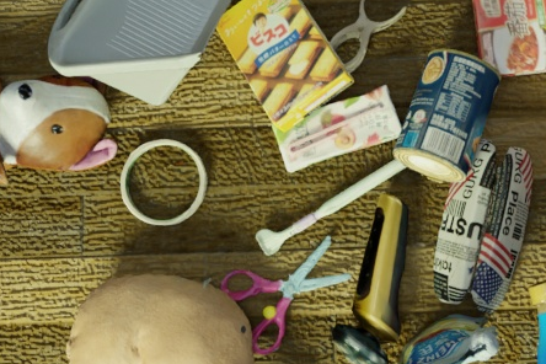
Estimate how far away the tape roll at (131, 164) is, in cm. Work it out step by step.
Edges: (119, 182), (208, 182)
Physical size across the line of sight ≈ 8.9 cm
Size in pixels = 208 - 119 = 89 px
Focal length ≈ 1130 px
Depth = focal length * physical size / size in pixels = 1130 * 8.9 / 89 = 113.0 cm
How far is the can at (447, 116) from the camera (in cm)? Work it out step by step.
Edges: (469, 54), (425, 176)
Physical size across the line of sight ≈ 12.6 cm
Size in pixels = sqrt((469 - 425)^2 + (176 - 54)^2) = 130 px
Depth = focal length * physical size / size in pixels = 1130 * 12.6 / 130 = 109.5 cm
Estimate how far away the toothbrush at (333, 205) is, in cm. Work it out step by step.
Edges: (258, 245), (405, 168)
Physical size across the line of sight ≈ 16.5 cm
Size in pixels = sqrt((405 - 258)^2 + (245 - 168)^2) = 166 px
Depth = focal length * physical size / size in pixels = 1130 * 16.5 / 166 = 112.3 cm
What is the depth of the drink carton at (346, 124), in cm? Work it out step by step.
Edges: (279, 150), (396, 111)
Physical size across the line of sight ≈ 12.2 cm
Size in pixels = sqrt((396 - 279)^2 + (150 - 111)^2) = 123 px
Depth = focal length * physical size / size in pixels = 1130 * 12.2 / 123 = 112.1 cm
